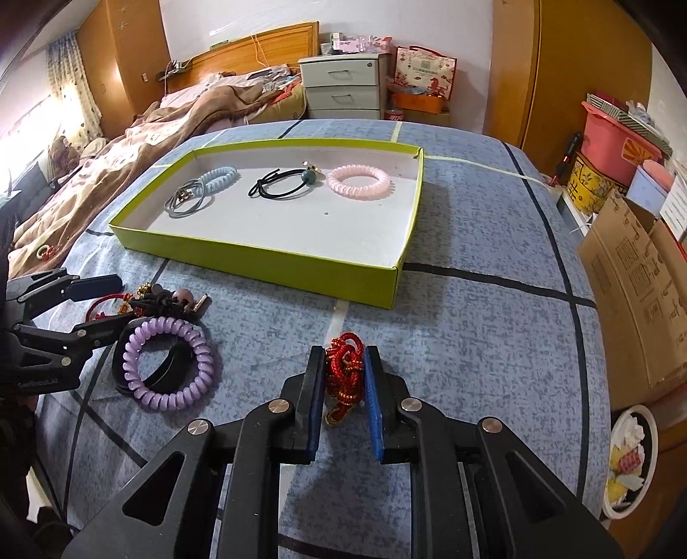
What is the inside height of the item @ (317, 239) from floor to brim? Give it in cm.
about 3.1 centimeters

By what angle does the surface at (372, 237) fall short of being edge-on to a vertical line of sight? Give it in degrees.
about 90°

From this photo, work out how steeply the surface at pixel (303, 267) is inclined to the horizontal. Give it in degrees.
about 90°

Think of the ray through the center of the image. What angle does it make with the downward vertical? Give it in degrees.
about 39°

